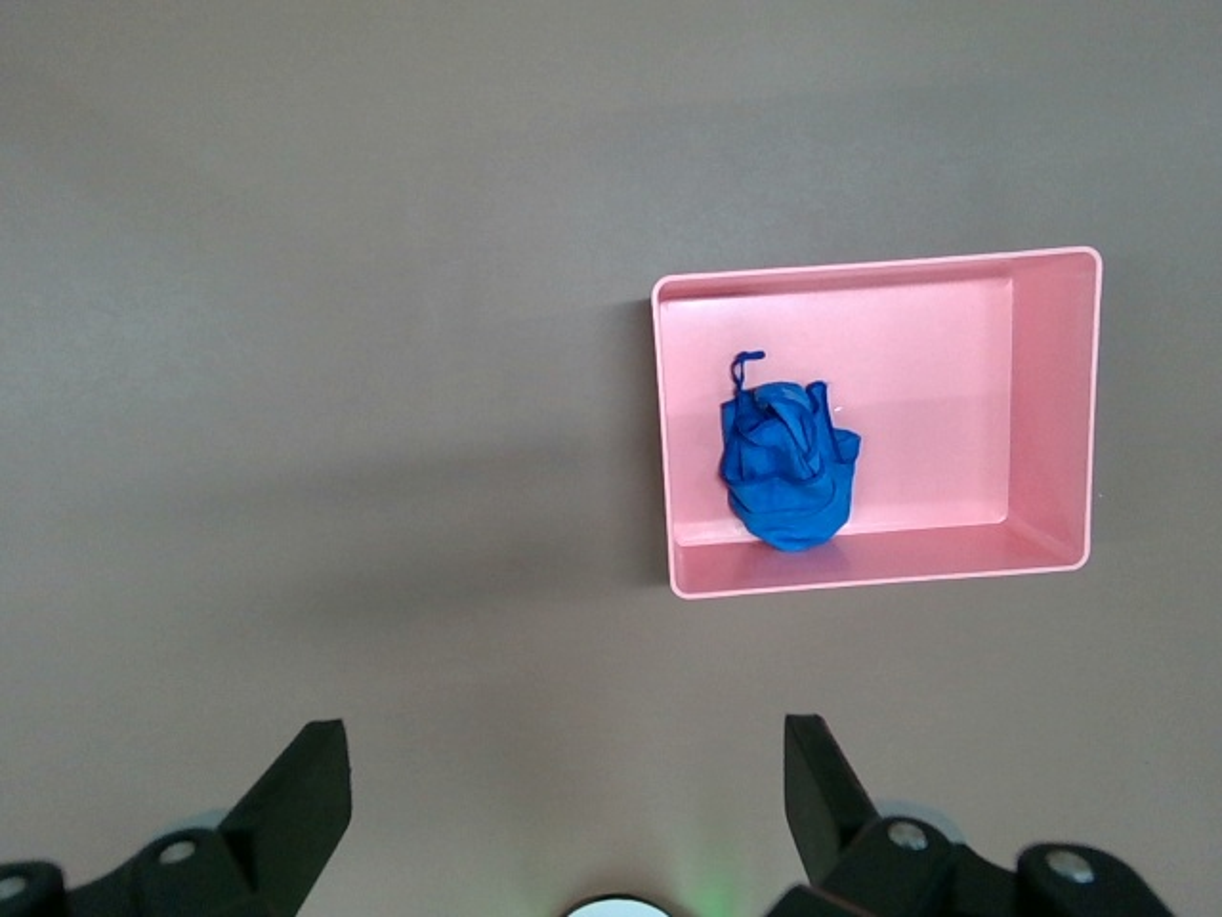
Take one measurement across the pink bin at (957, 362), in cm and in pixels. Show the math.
True size ≈ 33.0 cm
Edges: (663, 438), (1093, 408)
Apparent size = √((1093 - 663)² + (438 - 408)²) = 431 px
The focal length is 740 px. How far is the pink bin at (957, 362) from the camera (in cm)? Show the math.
Distance from the camera = focal length · true size / apparent size = 740 · 33.0 / 431 = 56.7 cm
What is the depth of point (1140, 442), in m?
0.637
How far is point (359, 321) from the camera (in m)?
0.619
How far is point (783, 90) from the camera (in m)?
0.584
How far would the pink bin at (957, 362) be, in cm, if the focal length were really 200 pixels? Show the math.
Distance from the camera = focal length · true size / apparent size = 200 · 33.0 / 431 = 15.3 cm
